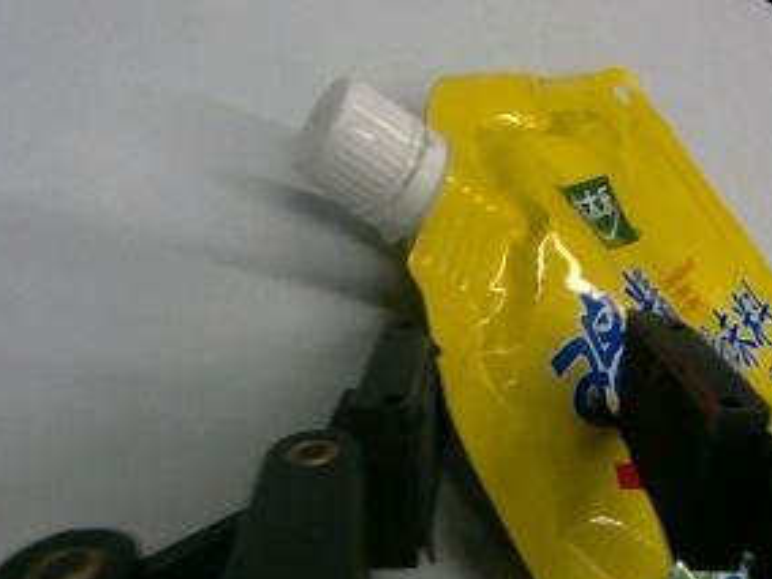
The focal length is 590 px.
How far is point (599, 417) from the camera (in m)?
0.098
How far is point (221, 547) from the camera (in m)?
0.060
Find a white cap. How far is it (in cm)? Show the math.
Location: (368, 153)
Edges: (313, 111), (434, 204)
Size in the image = sqrt((434 - 313)^2 + (204 - 111)^2) = 153 px
True size: about 2.3 cm
Depth = focal length * true size / size in the image = 590 * 2.3 / 153 = 8.9 cm
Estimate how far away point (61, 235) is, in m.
0.090
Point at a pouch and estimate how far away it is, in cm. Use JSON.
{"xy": [553, 273], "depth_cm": 10.1}
